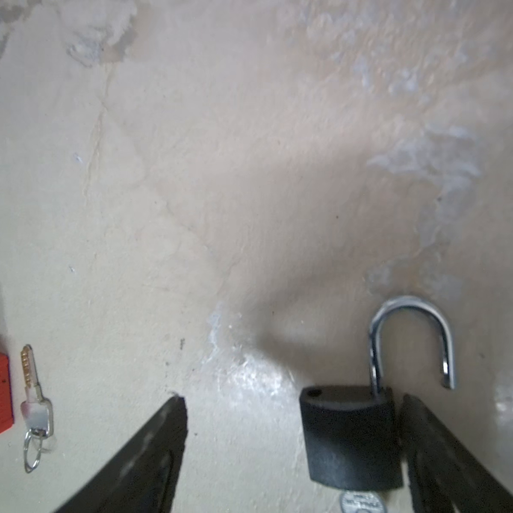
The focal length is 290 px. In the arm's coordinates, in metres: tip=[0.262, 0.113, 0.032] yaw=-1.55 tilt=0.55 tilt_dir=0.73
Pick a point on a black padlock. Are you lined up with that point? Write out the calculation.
Black padlock: at (350, 437)
Going straight down, the gripper lands at: (298, 405)
Error right in the picture ≈ 0.018 m
Error up in the picture ≈ -0.004 m
Picture right, in the arm's axes = (cos(yaw), sin(yaw)) = (cos(-1.55), sin(-1.55)) = (0.021, -1.000)
Picture up, in the arm's axes = (-sin(yaw), cos(yaw)) = (1.000, 0.021)
Move = error right × picture right + error up × picture up = 0.018 × (0.021, -1.000) + (-0.004) × (1.000, 0.021) = (-0.004, -0.018) m
Goal = tip + move = (0.262, 0.113) + (-0.004, -0.018) = (0.258, 0.095) m
Distance to move = √((-0.004)² + (-0.018)²) = 0.018 m
Lined up (within 0.02 m)? 0.018 < 0.02, so yes
